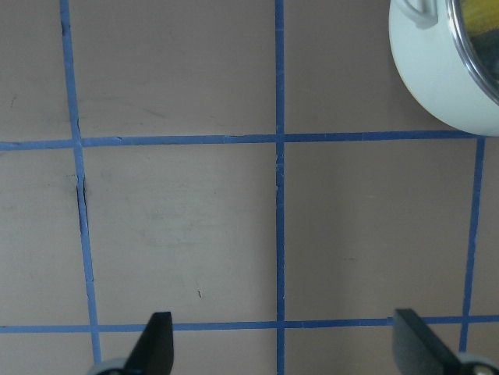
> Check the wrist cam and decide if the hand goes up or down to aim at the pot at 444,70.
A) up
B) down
A
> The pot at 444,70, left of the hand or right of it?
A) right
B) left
A
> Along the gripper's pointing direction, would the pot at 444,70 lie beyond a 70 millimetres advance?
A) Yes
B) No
A
